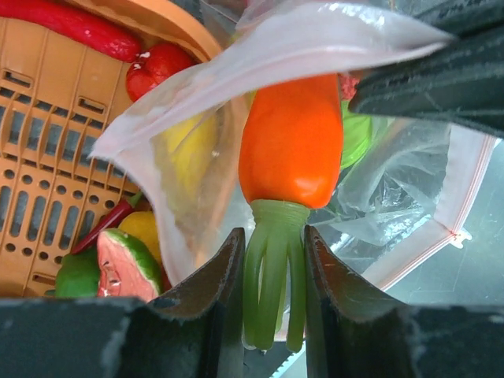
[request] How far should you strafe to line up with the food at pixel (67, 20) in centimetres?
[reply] Left by 16.7 cm.
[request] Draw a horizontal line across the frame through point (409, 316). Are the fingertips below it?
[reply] No.
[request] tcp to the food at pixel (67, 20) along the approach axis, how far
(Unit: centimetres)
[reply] Approx. 19.7 cm.
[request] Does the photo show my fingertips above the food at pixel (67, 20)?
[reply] No.
